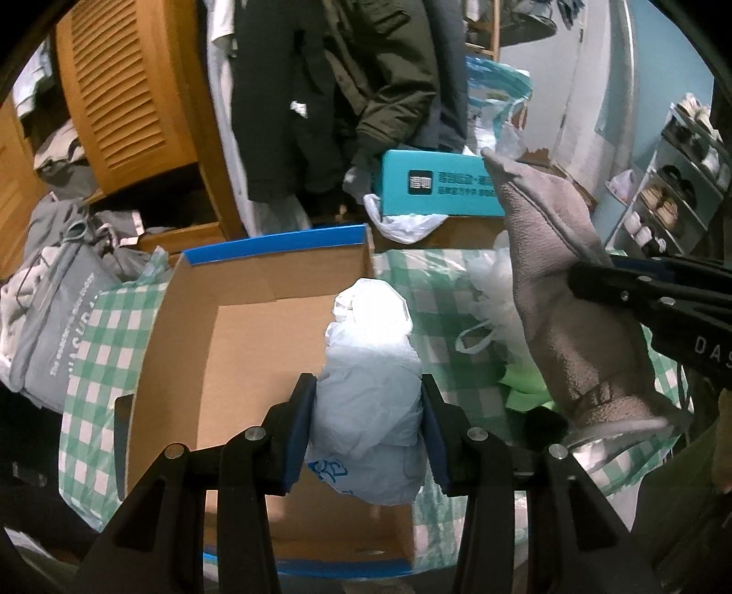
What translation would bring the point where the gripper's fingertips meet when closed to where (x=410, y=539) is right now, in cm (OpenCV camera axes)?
(3.0, 11.6, 0.4)

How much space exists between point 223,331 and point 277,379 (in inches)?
4.29

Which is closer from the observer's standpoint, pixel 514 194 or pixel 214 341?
pixel 514 194

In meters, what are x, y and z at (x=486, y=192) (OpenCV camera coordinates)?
(0.258, -0.246, 0.521)

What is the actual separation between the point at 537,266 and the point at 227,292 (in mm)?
345

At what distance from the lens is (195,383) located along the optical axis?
277 millimetres

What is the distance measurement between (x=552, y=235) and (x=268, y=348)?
1.012ft

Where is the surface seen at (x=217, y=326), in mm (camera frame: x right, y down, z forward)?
(-198, 25, 342)

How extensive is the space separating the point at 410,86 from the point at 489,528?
0.556m

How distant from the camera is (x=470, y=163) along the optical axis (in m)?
0.482

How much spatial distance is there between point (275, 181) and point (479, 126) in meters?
0.452

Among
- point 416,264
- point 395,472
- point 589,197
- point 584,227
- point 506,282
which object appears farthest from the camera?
point 589,197

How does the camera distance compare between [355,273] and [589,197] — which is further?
[589,197]

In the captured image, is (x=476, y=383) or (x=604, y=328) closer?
(x=604, y=328)

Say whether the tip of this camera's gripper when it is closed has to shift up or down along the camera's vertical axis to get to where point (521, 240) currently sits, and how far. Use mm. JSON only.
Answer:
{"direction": "up", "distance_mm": 70}

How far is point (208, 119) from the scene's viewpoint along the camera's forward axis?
1.670 feet

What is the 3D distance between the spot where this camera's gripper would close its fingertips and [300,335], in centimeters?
21.7

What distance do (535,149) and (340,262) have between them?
6.005ft

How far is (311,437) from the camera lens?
0.299 feet

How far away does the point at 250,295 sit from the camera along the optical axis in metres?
0.347

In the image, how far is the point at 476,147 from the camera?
50.2cm

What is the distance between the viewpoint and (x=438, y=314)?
13.36 inches

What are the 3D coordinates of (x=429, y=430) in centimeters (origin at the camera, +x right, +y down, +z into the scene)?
(2.2, 4.2, 8.8)

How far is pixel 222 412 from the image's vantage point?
0.903 feet

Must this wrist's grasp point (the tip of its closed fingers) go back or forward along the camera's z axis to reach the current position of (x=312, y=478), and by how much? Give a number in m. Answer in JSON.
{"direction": "forward", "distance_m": 0.106}

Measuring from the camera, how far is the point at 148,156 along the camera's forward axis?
1.547 feet

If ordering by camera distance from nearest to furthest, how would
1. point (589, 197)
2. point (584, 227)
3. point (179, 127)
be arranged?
point (584, 227), point (179, 127), point (589, 197)
